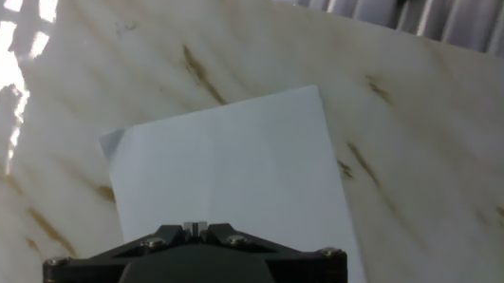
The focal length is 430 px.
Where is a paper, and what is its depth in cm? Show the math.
Position in the image: (231, 163)
Opposite edges: (124, 234), (341, 185)
Apparent span = √((341 − 124)² + (234 − 185)²) = 222 px
Real span ≈ 20.8 cm
Distance = focal length × real span ÷ apparent span = 430 × 20.8 ÷ 222 = 40.3 cm
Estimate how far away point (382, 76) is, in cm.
37.9
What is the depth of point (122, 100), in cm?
40.6
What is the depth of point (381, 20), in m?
0.38
